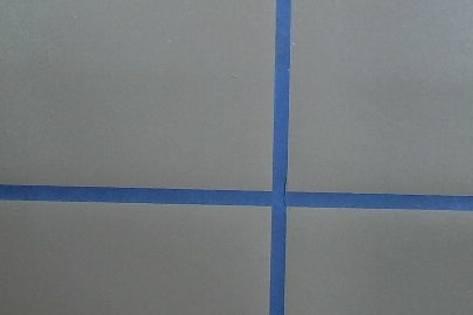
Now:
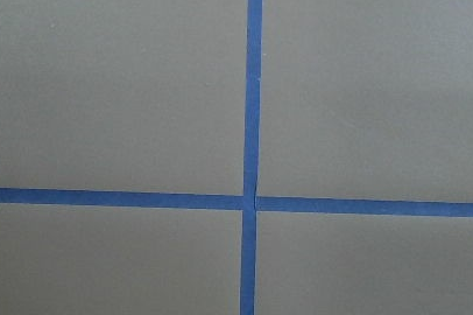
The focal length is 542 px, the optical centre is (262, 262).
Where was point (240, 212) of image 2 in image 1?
[269, 209]
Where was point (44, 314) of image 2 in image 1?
[70, 314]
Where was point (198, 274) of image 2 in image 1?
[226, 273]
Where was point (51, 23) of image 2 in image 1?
[74, 15]
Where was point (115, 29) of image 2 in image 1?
[139, 20]
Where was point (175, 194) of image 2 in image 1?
[202, 190]
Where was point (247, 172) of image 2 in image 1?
[276, 166]
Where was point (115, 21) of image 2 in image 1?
[139, 11]
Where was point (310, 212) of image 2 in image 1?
[341, 208]
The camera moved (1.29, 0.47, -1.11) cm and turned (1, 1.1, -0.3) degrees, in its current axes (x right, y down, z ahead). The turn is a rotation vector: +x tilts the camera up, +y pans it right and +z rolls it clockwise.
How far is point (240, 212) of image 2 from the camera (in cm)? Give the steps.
Match in image 1: (269, 209)
Lens distortion: small
Without the rotation = (269, 209) rotated by (-1, -1.1, 0.3) degrees = (259, 219)
Parallax in x = 259 - 240 = 19 px
Pixels from centre = 259 - 262 = -3 px
Depth = (focal length * move right - pixels from centre * move ahead) / parallax = (542 * 1.29 - (-3) * (-1.11)) / 19 = (699.18 - 3.33) / 19 = 695.85 / 19 = 36.6 cm
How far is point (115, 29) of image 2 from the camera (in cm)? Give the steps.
Match in image 1: (139, 20)
Lens distortion: small
Without the rotation = (139, 20) rotated by (-1, -1.1, 0.3) degrees = (130, 30)
Parallax in x = 130 - 115 = 15 px
Pixels from centre = 130 - 262 = -132 px
Depth = (focal length * move right - pixels from centre * move ahead) / parallax = (542 * 1.29 - (-132) * (-1.11)) / 15 = (699.18 - 146.52) / 15 = 552.66 / 15 = 36.8 cm
